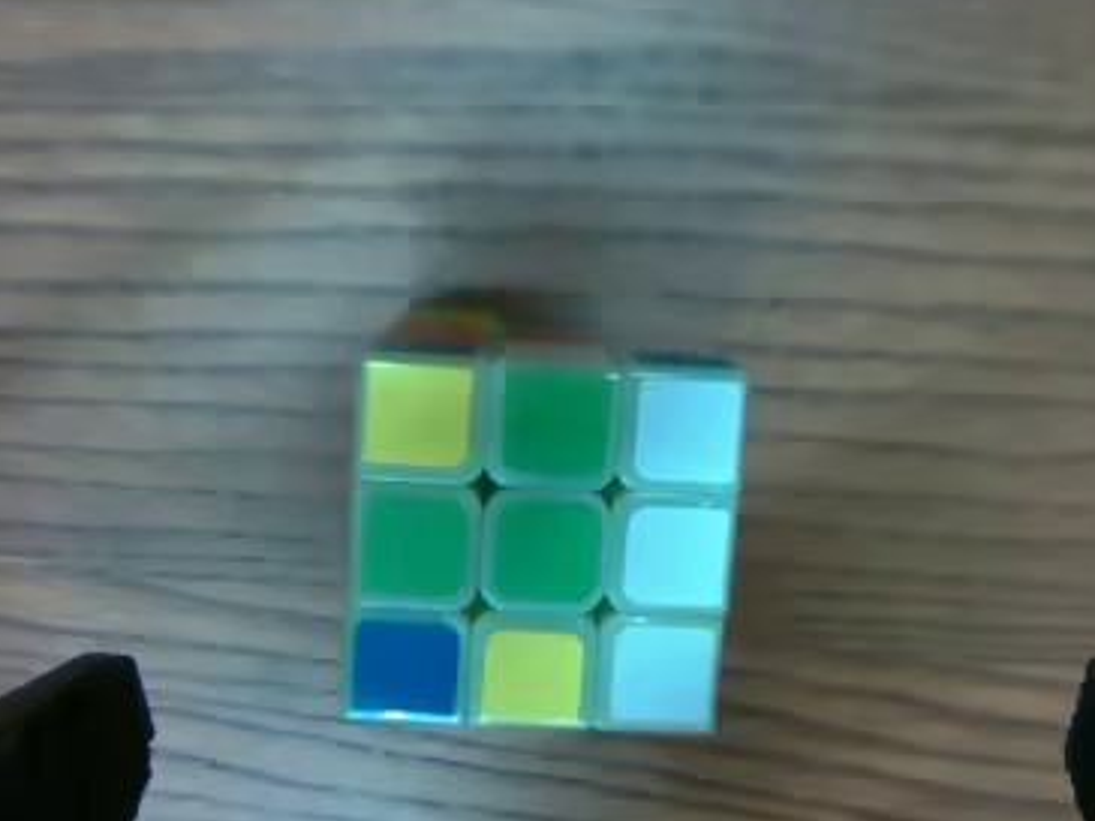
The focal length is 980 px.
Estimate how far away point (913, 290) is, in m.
0.201
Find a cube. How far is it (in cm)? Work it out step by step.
Location: (657, 672)
Endpoints: (601, 671), (718, 678)
Apparent size = √((718 - 601)² + (678 - 671)²) = 117 px
Real size ≈ 1.8 cm
Depth = focal length · real size / apparent size = 980 · 1.8 / 117 = 15.1 cm
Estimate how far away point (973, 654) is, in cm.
21.3
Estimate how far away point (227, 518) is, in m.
0.197
